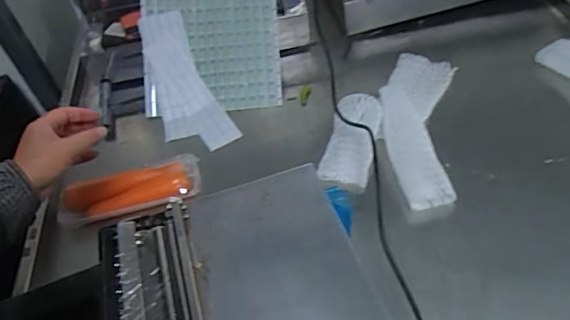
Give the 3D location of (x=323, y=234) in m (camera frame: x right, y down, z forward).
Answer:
(0.044, 0.084, 0.532)

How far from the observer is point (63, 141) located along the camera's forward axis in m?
0.549

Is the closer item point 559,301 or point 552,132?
point 559,301

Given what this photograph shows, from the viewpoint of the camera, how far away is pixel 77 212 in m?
0.773

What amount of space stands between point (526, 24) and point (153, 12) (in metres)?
0.801

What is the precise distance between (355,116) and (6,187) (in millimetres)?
544

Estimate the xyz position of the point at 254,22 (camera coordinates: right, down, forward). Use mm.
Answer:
(-63, -287, 976)

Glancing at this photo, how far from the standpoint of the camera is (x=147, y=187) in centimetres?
80.1

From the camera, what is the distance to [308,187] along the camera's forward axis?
22.59 inches

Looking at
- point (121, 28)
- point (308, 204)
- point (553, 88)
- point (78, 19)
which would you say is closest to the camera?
point (308, 204)

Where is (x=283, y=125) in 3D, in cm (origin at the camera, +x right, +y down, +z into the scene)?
(-0.2, -6.6, 90.7)

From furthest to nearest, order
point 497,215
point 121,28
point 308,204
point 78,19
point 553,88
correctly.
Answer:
1. point 78,19
2. point 121,28
3. point 553,88
4. point 497,215
5. point 308,204

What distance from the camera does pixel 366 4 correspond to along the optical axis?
3.336 ft

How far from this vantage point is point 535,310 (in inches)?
23.79

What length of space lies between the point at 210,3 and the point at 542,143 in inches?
27.03

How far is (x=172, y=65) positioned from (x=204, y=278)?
591mm

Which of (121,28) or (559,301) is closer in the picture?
(559,301)

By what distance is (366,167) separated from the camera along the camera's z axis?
0.785 m

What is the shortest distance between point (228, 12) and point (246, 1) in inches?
1.88

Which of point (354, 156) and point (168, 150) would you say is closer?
point (354, 156)

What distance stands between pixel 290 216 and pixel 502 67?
0.639 meters

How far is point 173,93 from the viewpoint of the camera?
97.0cm

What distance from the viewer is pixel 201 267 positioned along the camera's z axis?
1.697ft
